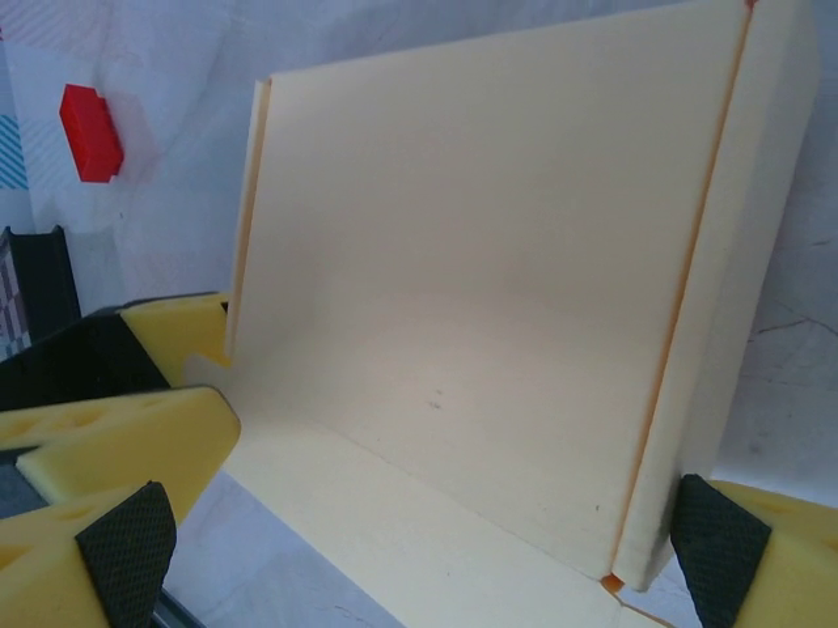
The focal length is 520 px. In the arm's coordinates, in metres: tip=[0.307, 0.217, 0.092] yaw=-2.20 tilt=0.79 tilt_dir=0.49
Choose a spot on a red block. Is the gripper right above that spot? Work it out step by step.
Red block: pixel (85, 114)
Going straight down, the gripper lands at: (498, 464)
Error right in the image ≈ -0.376 m
Error up in the image ≈ 0.144 m
Image right, in the arm's axes = (cos(yaw), sin(yaw)) = (cos(-2.20), sin(-2.20)) = (-0.589, -0.808)
Image up, in the arm's axes = (-sin(yaw), cos(yaw)) = (0.808, -0.589)
Move = error right × image right + error up × image up = -0.376 × (-0.589, -0.808) + 0.144 × (0.808, -0.589) = (0.338, 0.219) m
Target = tip + move = (0.307, 0.217) + (0.338, 0.219) = (0.645, 0.436) m
Length of the move = √(0.338² + 0.219²) = 0.403 m
Lined up (within 0.02 m)? 0.403 ≥ 0.02, so no
